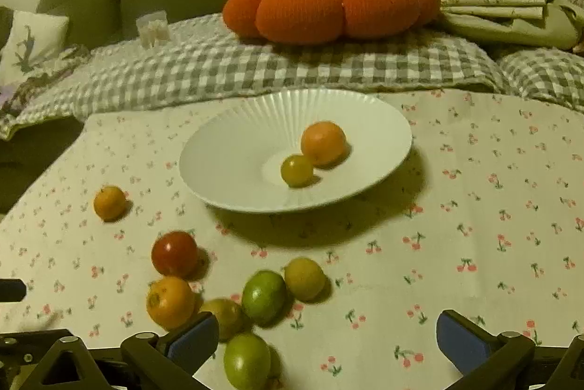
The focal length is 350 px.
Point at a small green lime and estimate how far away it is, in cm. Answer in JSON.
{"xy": [263, 294], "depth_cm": 20.7}
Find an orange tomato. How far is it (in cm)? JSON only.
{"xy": [323, 139], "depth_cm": 30.5}
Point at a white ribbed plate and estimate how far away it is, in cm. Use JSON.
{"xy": [230, 163], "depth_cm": 31.9}
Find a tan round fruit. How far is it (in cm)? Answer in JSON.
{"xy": [110, 203], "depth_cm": 29.9}
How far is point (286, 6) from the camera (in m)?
0.40
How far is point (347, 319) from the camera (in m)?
0.21
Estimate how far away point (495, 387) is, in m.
0.07
